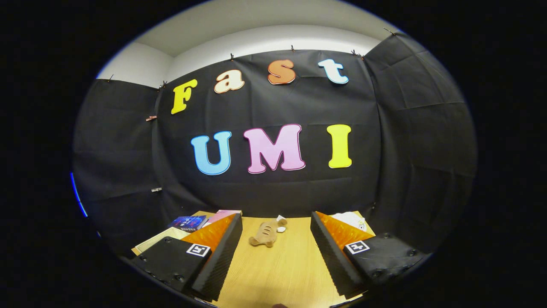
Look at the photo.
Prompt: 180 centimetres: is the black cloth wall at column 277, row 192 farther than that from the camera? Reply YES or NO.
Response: NO.

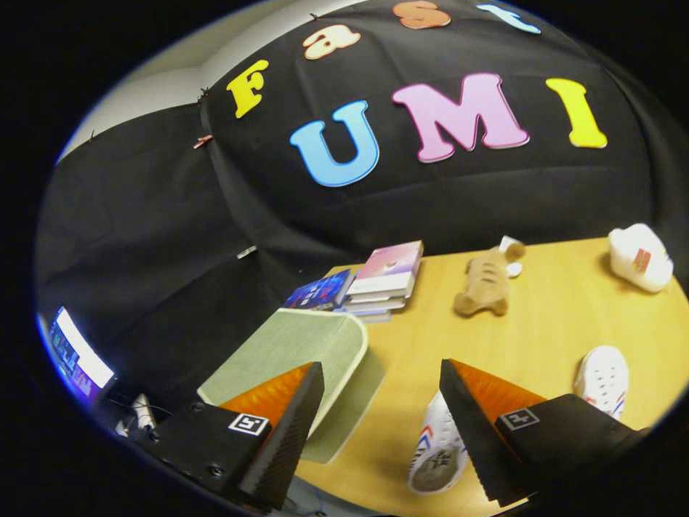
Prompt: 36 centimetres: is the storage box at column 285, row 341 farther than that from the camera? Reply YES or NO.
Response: YES.

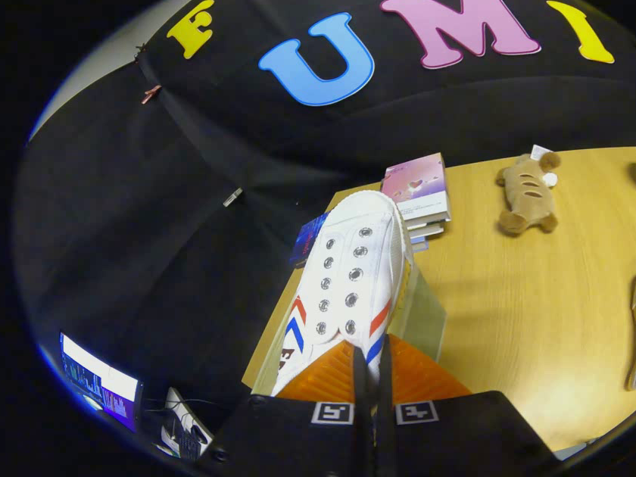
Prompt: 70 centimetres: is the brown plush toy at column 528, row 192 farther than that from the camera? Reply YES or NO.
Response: NO.

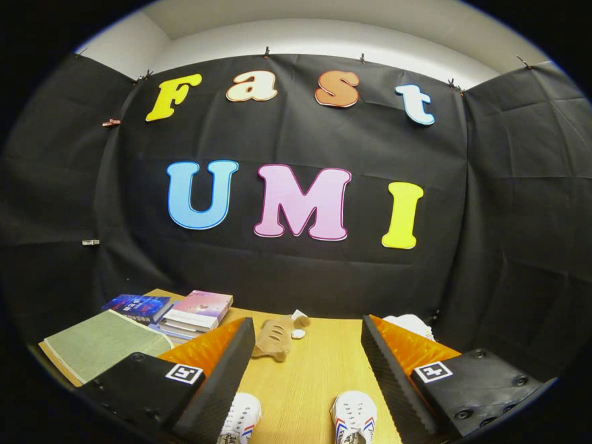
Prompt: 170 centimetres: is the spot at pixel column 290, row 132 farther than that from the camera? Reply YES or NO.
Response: NO.

